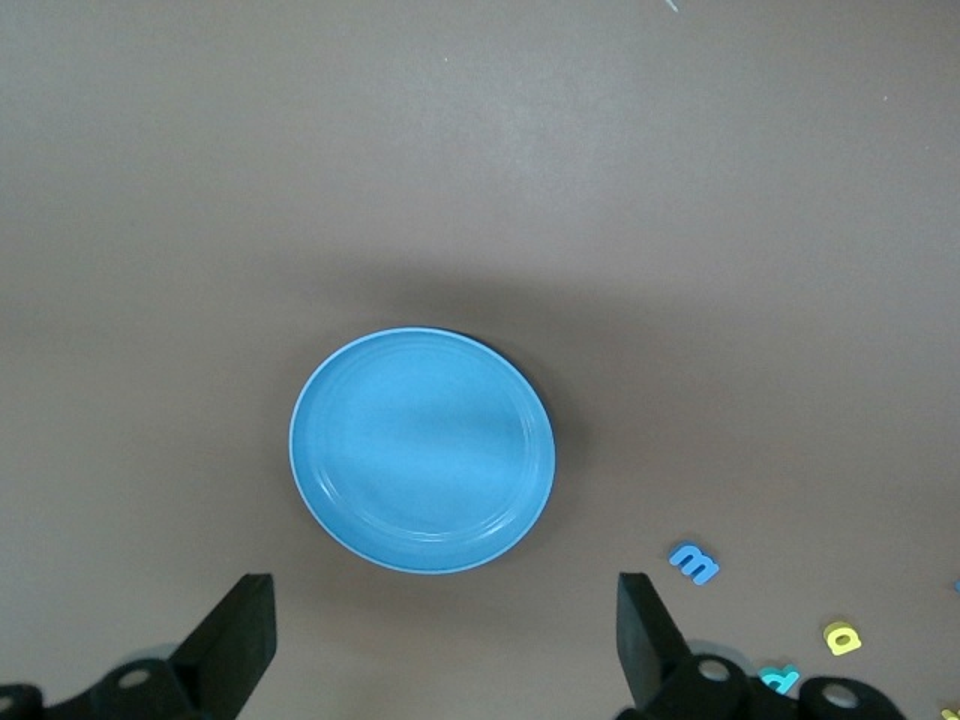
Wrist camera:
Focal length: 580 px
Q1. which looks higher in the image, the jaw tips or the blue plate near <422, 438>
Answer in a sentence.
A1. The blue plate near <422, 438> is higher in the image.

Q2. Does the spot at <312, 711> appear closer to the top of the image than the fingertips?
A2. No.

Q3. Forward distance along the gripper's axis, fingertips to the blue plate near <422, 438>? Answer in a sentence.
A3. Measured along the approach axis, the fingertips are short of the blue plate near <422, 438> by 0.280 m.

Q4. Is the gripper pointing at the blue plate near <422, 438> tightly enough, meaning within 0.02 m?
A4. no

